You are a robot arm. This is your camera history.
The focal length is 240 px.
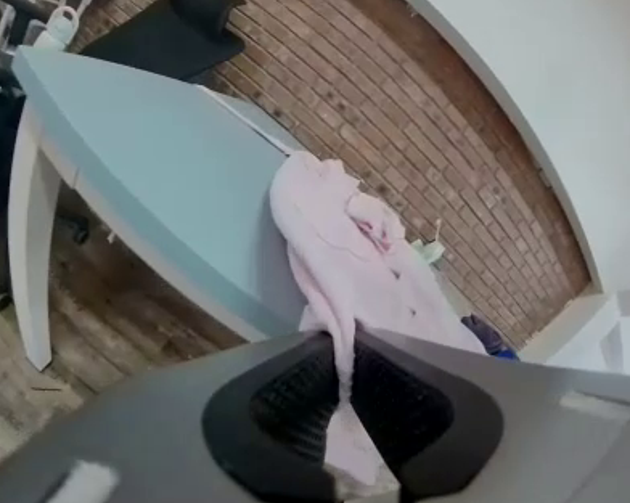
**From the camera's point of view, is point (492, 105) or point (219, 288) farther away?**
point (492, 105)

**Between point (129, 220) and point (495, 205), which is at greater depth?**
point (495, 205)

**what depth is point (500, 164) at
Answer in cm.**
about 81.0 cm

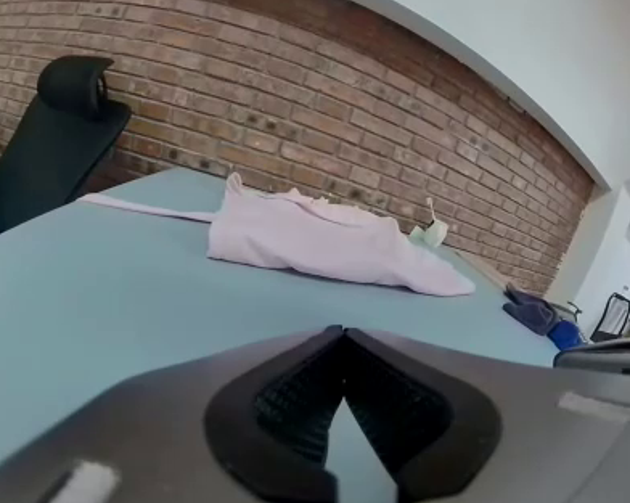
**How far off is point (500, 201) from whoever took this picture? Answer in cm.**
about 87.9 cm

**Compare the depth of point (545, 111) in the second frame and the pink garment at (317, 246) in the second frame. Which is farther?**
point (545, 111) in the second frame

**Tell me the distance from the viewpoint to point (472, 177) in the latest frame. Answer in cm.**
about 81.6 cm

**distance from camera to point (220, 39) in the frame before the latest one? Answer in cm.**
about 56.9 cm

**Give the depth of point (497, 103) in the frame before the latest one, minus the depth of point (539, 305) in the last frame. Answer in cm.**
26.2 cm

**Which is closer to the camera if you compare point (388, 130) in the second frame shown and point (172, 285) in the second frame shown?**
point (172, 285) in the second frame shown

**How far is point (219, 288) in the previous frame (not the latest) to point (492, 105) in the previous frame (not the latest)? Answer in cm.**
about 111.5 cm

